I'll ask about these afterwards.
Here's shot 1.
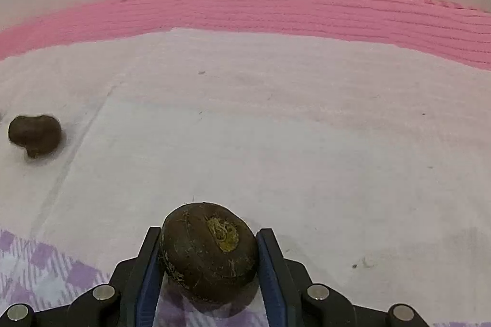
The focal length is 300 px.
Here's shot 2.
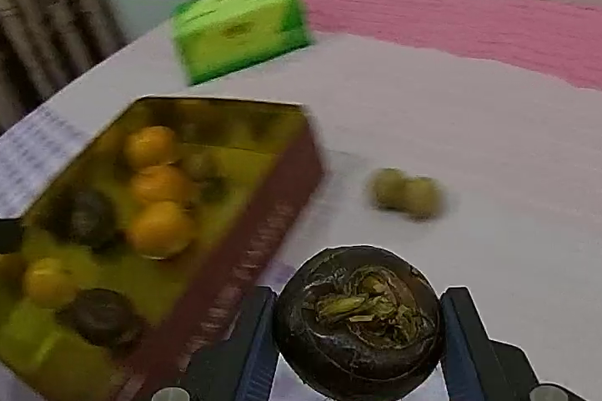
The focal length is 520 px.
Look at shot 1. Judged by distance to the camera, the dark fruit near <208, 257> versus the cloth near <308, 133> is closer.
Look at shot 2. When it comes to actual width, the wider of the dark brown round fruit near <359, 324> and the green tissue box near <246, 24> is the green tissue box.
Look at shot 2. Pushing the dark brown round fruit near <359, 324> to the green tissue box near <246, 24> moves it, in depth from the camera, farther
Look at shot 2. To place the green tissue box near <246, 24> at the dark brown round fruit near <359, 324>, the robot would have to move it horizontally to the right in the image.
